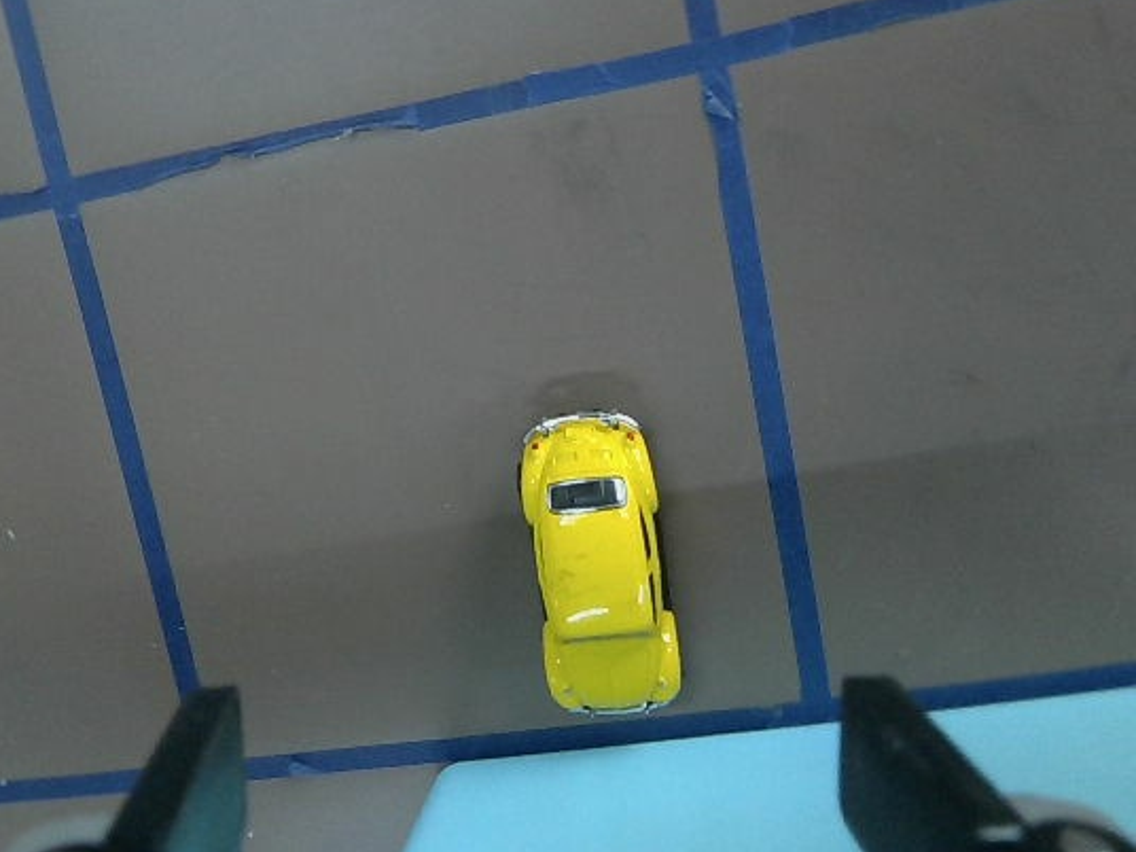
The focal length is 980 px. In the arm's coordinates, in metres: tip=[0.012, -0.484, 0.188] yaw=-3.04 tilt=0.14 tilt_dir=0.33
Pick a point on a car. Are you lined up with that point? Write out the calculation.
Car: at (588, 480)
Spot straight below the gripper: (571, 454)
Error right in the image ≈ 0.006 m
Error up in the image ≈ -0.008 m
Image right, in the arm's axes = (cos(yaw), sin(yaw)) = (cos(-3.04), sin(-3.04)) = (-0.995, -0.101)
Image up, in the arm's axes = (-sin(yaw), cos(yaw)) = (0.101, -0.995)
Move = error right × image right + error up × image up = 0.006 × (-0.995, -0.101) + (-0.008) × (0.101, -0.995) = (-0.007, 0.007) m
Target = tip + move = (0.012, -0.484) + (-0.007, 0.007) = (0.005, -0.477) m
Length of the move = √((-0.007)² + 0.007²) = 0.010 m
Lined up (within 0.02 m)? 0.010 < 0.02, so yes
